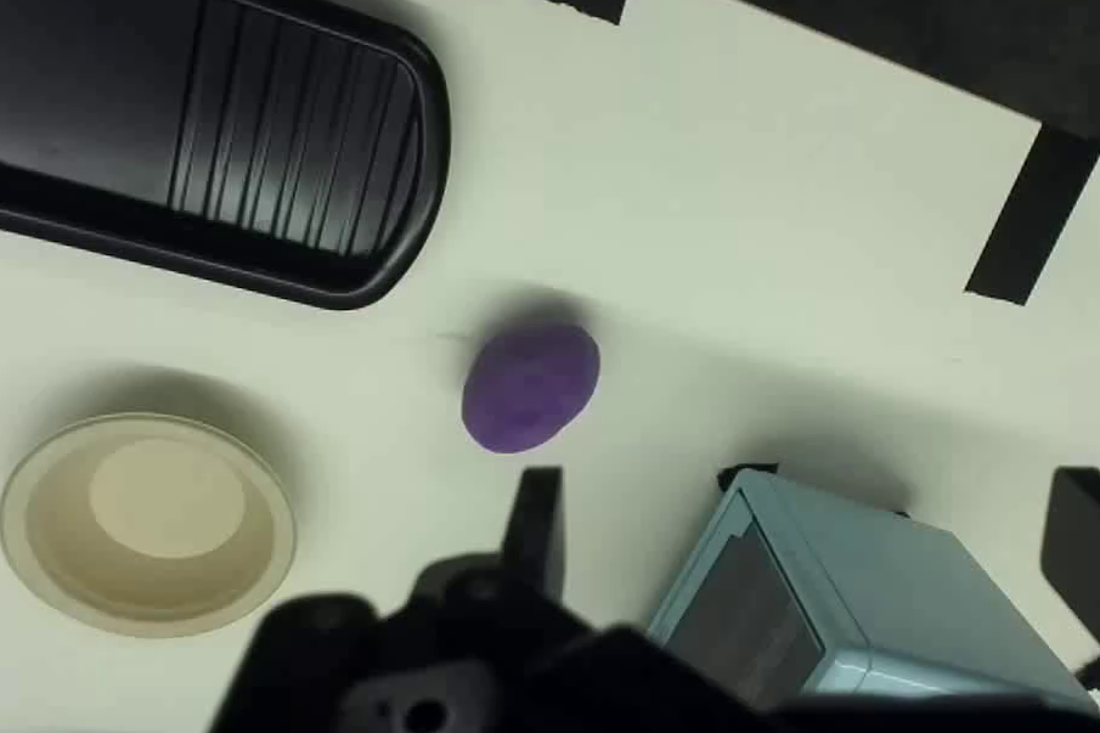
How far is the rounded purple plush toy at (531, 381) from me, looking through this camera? 49.7 centimeters.
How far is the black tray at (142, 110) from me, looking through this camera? 44.3 centimeters.
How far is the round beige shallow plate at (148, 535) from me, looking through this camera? 55.5 centimeters.
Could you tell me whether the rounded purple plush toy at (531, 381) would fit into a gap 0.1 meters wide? Yes.
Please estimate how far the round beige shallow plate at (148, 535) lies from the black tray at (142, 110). 26.2 centimeters.
